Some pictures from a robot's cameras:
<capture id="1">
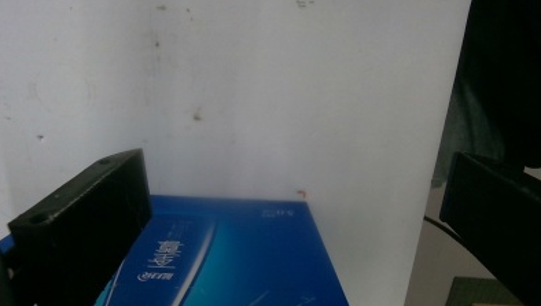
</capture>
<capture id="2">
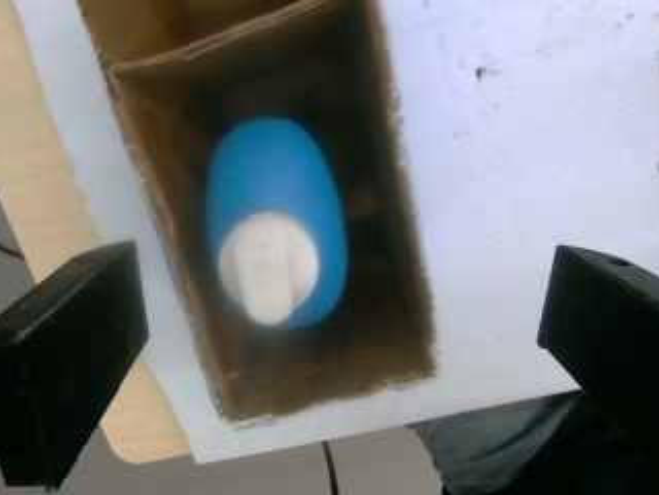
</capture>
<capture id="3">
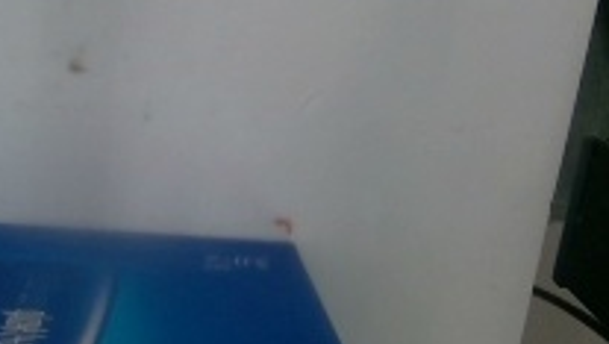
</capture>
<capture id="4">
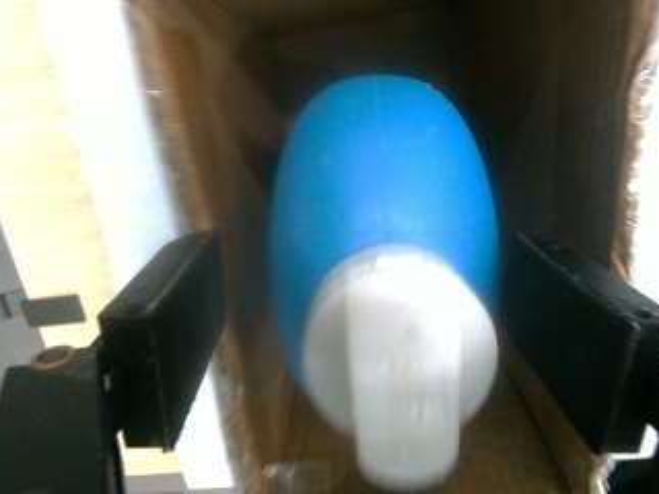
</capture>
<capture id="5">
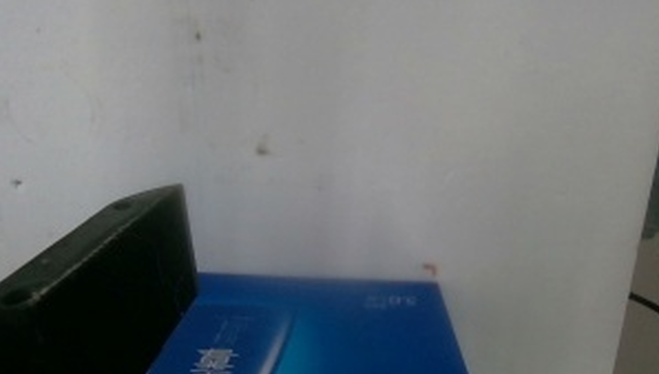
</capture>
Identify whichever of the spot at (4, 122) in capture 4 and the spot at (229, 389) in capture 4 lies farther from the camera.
spot at (4, 122) in capture 4
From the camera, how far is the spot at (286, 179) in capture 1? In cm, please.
31.9
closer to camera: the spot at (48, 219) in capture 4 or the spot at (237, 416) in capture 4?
spot at (237, 416) in capture 4
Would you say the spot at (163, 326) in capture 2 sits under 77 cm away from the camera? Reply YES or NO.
YES
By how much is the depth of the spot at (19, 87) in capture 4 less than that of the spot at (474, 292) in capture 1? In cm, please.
94.5
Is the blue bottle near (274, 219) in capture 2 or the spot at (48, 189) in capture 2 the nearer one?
blue bottle near (274, 219) in capture 2
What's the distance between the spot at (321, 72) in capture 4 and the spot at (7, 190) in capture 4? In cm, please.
22.1
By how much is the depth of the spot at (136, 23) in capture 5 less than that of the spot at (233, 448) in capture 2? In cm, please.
9.6
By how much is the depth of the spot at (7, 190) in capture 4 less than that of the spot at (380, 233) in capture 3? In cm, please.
7.4
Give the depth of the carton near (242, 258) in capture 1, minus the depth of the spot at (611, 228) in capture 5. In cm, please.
-8.6
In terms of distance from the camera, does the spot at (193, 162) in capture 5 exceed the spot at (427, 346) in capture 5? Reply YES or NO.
YES
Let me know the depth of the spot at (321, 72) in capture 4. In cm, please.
24.0
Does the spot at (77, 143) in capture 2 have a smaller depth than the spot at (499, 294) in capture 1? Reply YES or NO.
YES
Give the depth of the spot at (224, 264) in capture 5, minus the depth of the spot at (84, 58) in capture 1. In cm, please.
6.0
